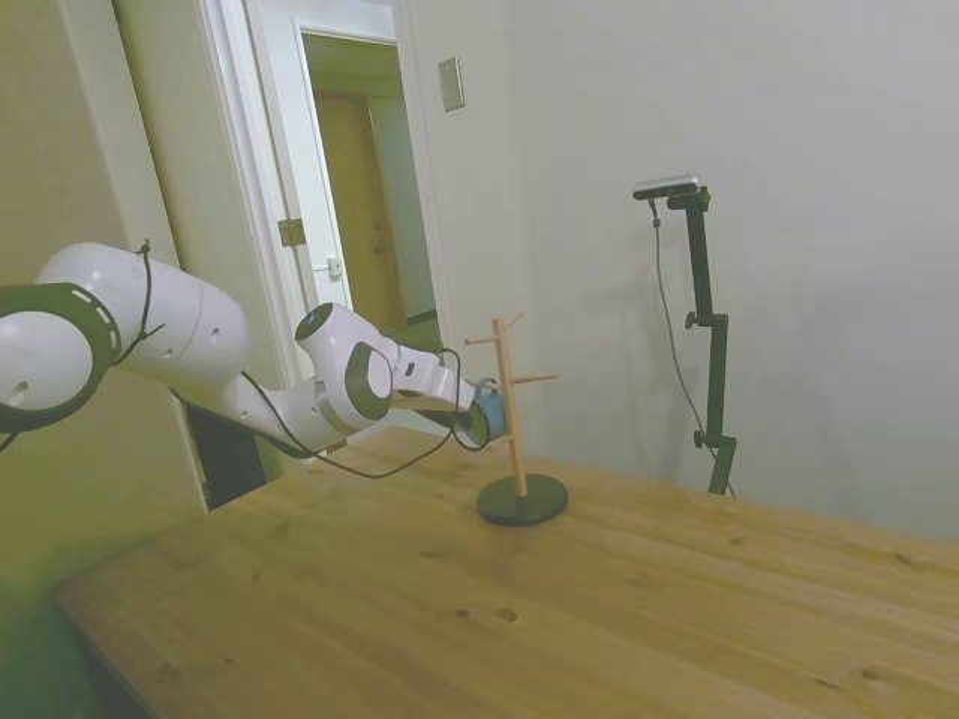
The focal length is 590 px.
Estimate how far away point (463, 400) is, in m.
0.878
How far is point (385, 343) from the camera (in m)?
0.846
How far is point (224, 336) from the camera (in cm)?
56.9
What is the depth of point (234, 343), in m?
0.580
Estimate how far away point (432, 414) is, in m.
0.999
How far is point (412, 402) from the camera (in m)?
0.931
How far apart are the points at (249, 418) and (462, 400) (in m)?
0.301
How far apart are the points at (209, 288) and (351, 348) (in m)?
0.227
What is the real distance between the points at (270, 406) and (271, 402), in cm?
0.9
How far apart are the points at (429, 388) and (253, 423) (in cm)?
24.0
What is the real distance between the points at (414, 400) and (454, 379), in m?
0.092
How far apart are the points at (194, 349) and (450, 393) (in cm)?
38.7
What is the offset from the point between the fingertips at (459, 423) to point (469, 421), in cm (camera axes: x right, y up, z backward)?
1.9, 0.5, 2.3
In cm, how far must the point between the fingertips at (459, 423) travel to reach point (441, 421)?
3.2
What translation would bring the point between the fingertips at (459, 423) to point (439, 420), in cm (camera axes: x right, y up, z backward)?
-3.3, 0.6, 0.8
